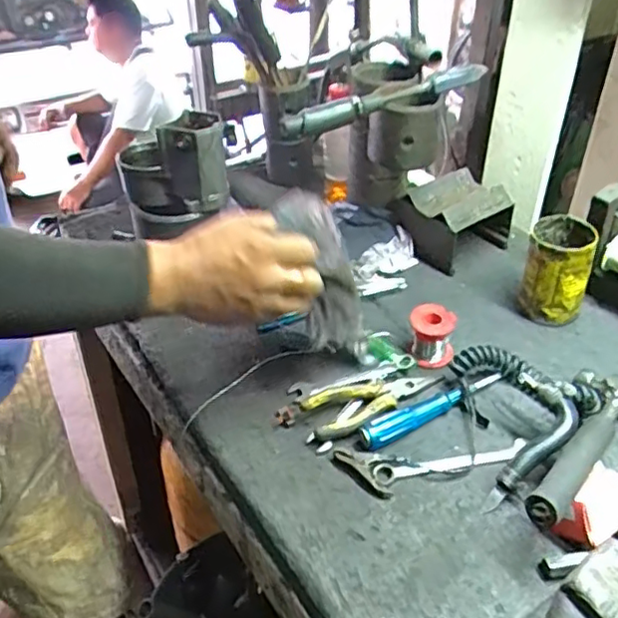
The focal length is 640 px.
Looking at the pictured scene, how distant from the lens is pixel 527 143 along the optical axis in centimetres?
105.2

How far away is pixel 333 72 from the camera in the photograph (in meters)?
1.038

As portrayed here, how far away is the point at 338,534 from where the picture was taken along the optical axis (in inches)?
22.42

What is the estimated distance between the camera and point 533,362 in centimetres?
72.7

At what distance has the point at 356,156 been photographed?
0.873 meters

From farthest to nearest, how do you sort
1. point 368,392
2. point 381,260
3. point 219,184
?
point 381,260, point 219,184, point 368,392

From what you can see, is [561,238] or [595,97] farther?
[595,97]

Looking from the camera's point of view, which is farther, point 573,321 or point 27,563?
point 573,321

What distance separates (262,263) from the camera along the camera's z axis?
553 mm

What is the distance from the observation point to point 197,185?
29.81 inches

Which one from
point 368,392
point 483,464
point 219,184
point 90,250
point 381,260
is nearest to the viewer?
point 90,250

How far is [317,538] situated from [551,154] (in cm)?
77.7

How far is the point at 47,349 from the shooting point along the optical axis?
2.062 metres

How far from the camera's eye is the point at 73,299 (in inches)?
20.35

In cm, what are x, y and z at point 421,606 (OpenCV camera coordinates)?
(9.1, 24.1, 51.5)

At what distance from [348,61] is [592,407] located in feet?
2.138

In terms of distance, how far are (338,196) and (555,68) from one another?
382 millimetres

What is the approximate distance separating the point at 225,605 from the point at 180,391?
0.409 meters

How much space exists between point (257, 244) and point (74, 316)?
16.7 centimetres

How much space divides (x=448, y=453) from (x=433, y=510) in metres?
0.072

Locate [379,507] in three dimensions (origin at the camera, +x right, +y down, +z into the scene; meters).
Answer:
(0.065, 0.185, 0.592)

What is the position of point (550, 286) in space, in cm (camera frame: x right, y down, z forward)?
(28.8, -2.7, 75.7)
